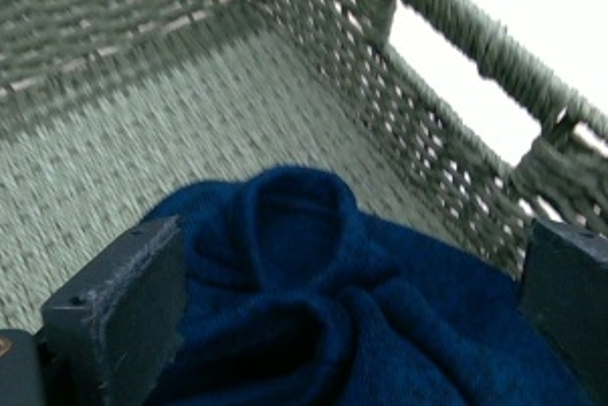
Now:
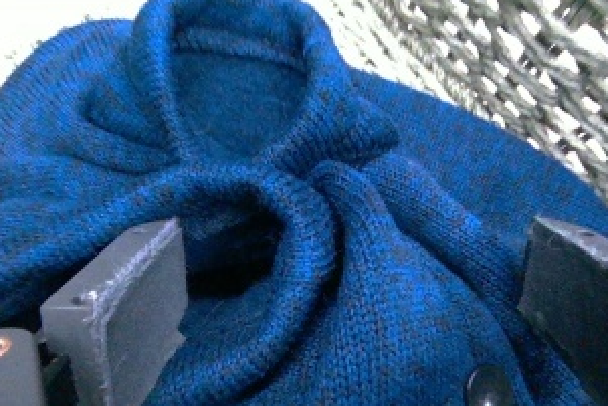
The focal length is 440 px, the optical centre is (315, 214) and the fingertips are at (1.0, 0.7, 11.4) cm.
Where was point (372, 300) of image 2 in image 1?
[370, 375]
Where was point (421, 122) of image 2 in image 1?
[421, 255]
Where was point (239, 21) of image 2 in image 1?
[297, 188]
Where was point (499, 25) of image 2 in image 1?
[474, 190]
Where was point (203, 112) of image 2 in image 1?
[271, 247]
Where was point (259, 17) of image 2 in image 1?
[310, 185]
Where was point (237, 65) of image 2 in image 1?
[294, 215]
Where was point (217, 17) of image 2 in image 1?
[283, 186]
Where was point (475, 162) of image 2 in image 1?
[462, 285]
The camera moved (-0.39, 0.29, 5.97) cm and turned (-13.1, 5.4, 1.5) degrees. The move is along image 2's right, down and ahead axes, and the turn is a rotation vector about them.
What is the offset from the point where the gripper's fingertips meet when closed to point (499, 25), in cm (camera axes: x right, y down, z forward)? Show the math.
In image 1: (474, 190)
Lens distortion: small
With the camera's turn undone = (474, 190) rotated by (13.1, -5.4, -1.5) degrees = (432, 84)
Disparity in x = 432 − 499 = -67 px
Pixels from centre = 432 − 315 = 117 px
Depth = (focal length × move right − pixels from centre × move ahead) / disparity = (440 × (-0.39) − 117 × 5.97) / (-67) = (-171.6 − 698.49) / (-67) = -870.09 / (-67) = 13.0 cm
Right of the camera = (x − centre x) × depth / focal length = (499 − 315) × 13.0 / 440 = 5.4 cm
Down from the camera = (y − centre y) × depth / focal length = (25 − 214) × 13.0 / 440 = -5.6 cm
From the fingertips = (right, down, depth) − fingertips = (5.4, -5.6, 13.0) − (1.0, 0.7, 11.4) = (4.4, -6.3, 1.6) cm
Between the fingers? no
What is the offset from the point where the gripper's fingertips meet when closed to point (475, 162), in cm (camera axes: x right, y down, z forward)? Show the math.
In image 1: (462, 285)
Lens distortion: small
With the camera's turn undone = (462, 285) rotated by (13.1, -5.4, -1.5) degrees = (416, 180)
Disparity in x = 416 − 475 = -59 px
Pixels from centre = 416 − 315 = 101 px
Depth = (focal length × move right − pixels from centre × move ahead) / disparity = (440 × (-0.39) − 101 × 5.97) / (-59) = (-171.6 − 602.97) / (-59) = -774.57 / (-59) = 13.1 cm
Right of the camera = (x − centre x) × depth / focal length = (475 − 315) × 13.1 / 440 = 4.8 cm
Down from the camera = (y − centre y) × depth / focal length = (162 − 214) × 13.1 / 440 = -1.5 cm
From the fingertips = (right, down, depth) − fingertips = (4.8, -1.5, 13.1) − (1.0, 0.7, 11.4) = (3.8, -2.2, 1.7) cm
Between the fingers? no
